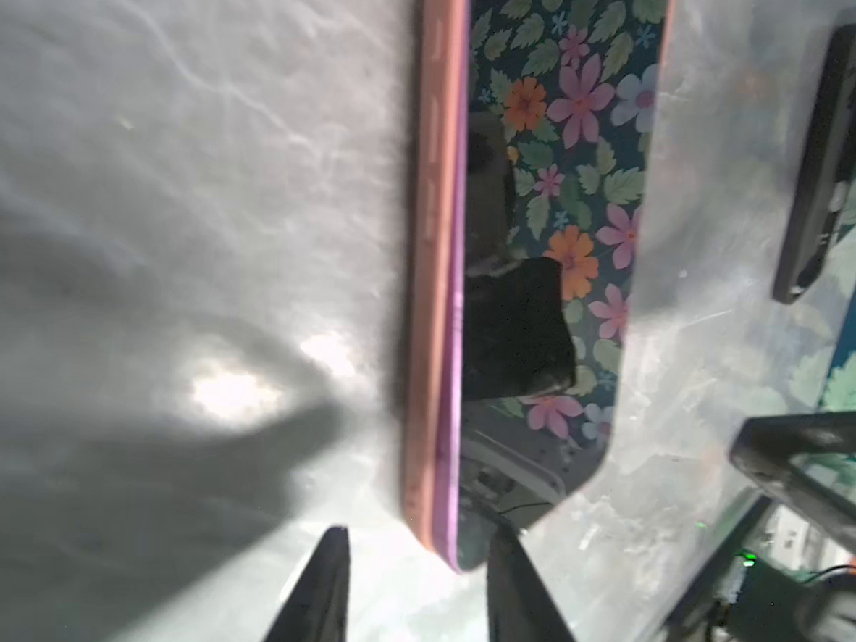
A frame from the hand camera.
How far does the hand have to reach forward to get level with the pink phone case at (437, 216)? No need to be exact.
Roughly 26 millimeters
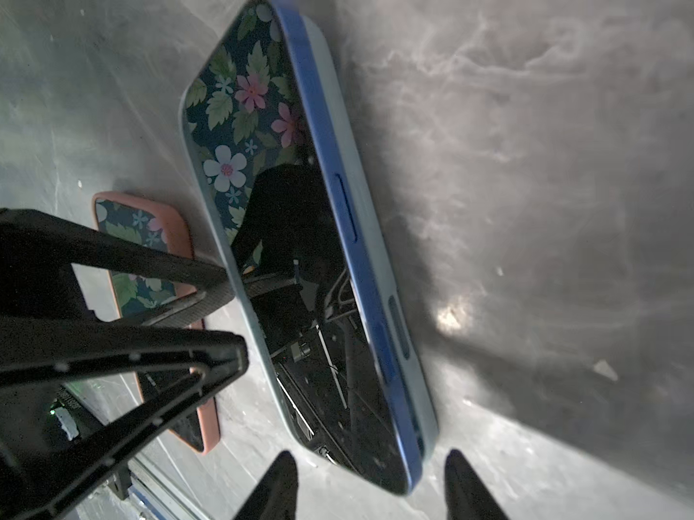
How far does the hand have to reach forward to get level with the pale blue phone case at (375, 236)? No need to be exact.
Roughly 38 millimeters
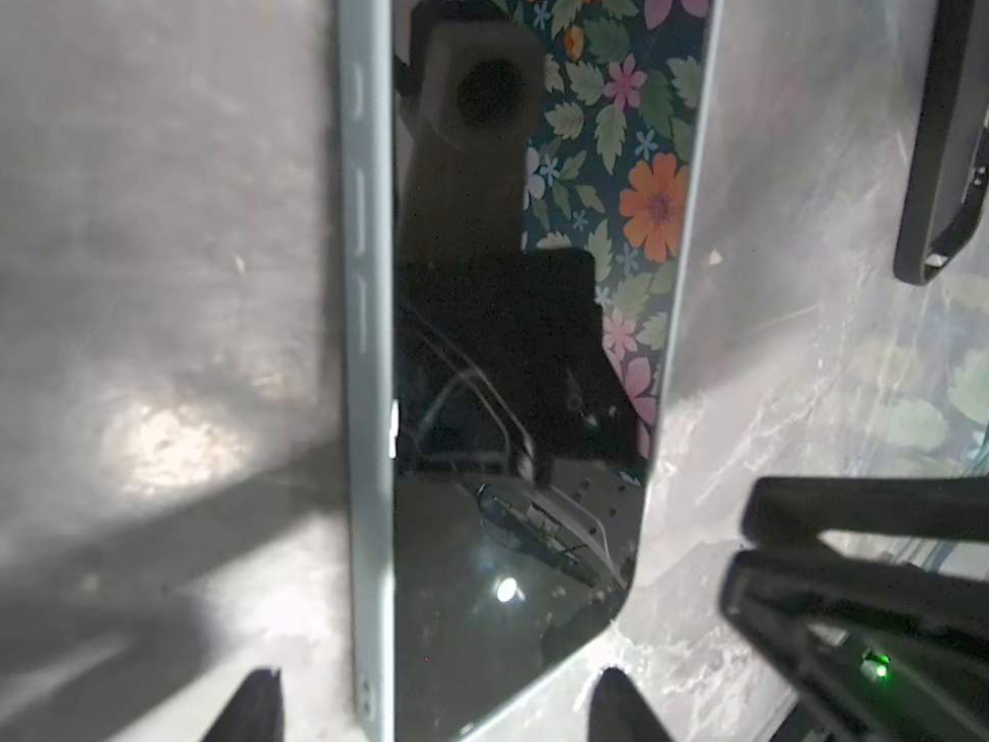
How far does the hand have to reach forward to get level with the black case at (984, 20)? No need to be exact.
Roughly 200 millimeters
